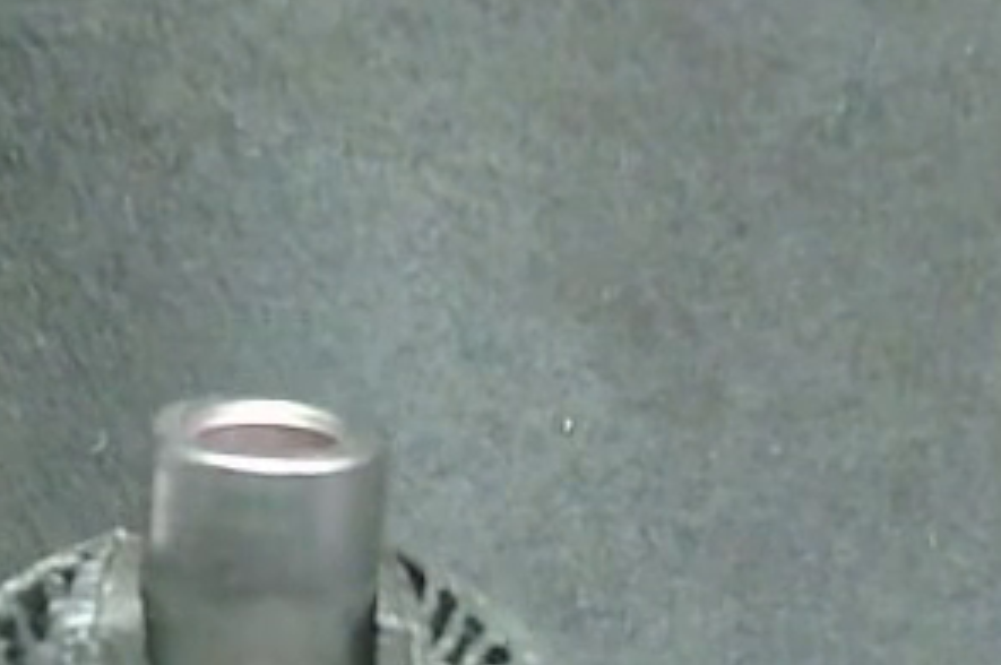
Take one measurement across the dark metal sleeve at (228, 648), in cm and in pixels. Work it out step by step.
Real span: about 1.8 cm
Opposite edges: (146, 644), (373, 657)
Apparent span = sqrt((373 - 146)^2 + (657 - 644)^2) = 227 px
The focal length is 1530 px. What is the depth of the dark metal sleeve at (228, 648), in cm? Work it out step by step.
Distance from the camera = focal length * real span / apparent span = 1530 * 1.8 / 227 = 12.1 cm
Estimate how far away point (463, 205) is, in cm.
23.1
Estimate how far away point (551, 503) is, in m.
0.228
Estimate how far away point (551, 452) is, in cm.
22.8
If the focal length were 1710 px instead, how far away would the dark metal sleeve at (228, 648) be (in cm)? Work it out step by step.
Distance from the camera = focal length * real span / apparent span = 1710 * 1.8 / 227 = 13.6 cm
